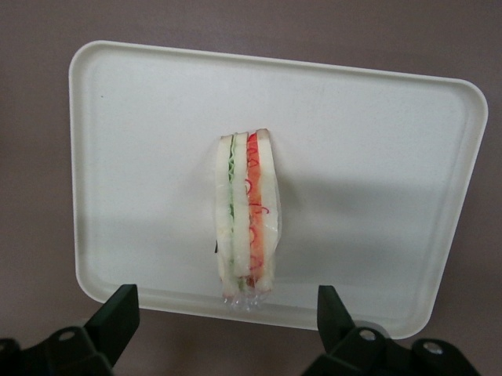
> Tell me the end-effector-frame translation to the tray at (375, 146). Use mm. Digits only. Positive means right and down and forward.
(128, -74, 135)
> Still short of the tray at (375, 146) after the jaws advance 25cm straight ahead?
no
